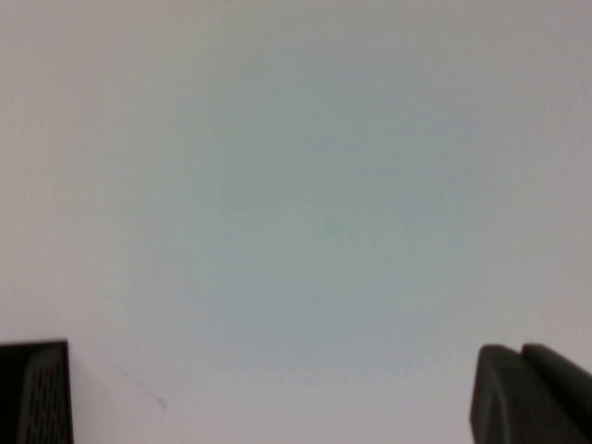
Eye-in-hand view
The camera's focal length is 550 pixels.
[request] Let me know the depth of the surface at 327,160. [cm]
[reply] 46.8 cm
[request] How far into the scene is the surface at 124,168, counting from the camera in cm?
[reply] 46.7 cm
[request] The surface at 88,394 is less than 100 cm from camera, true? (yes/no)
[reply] yes
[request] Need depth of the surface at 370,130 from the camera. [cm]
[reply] 46.5 cm
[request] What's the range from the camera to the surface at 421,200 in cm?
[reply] 47.6 cm
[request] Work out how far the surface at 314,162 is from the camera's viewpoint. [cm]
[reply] 46.8 cm
